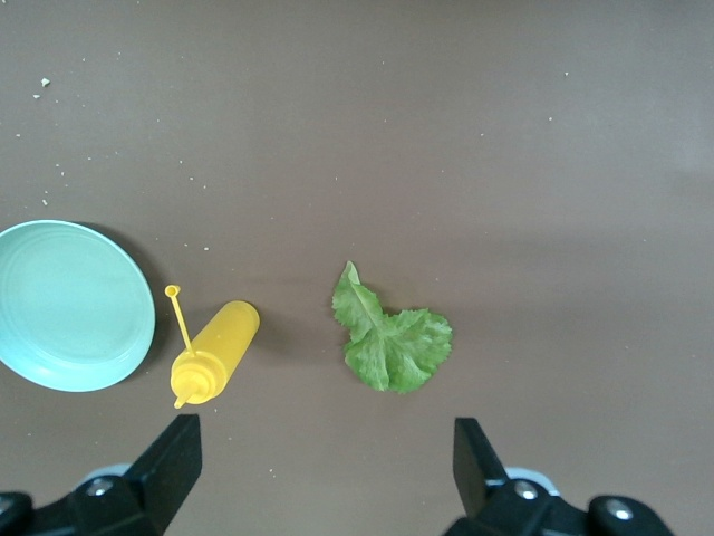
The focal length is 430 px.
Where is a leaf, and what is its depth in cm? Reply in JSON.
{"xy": [395, 352], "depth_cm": 50.1}
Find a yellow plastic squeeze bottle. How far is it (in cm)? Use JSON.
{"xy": [202, 371], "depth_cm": 35.3}
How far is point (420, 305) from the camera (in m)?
0.499
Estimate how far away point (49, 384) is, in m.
0.492
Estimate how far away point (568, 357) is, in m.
0.516
